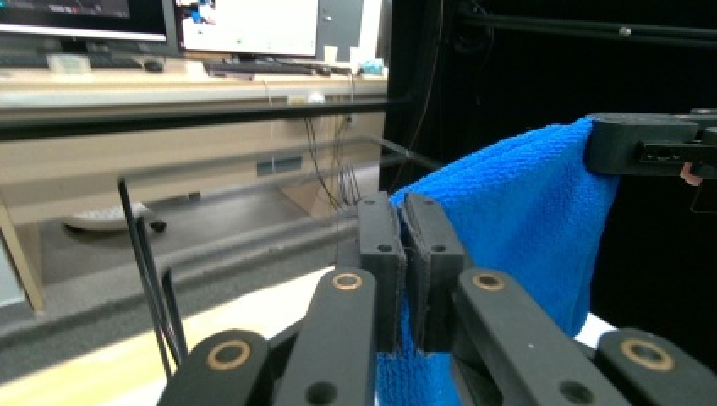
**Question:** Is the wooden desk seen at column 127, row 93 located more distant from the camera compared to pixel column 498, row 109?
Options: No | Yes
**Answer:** No

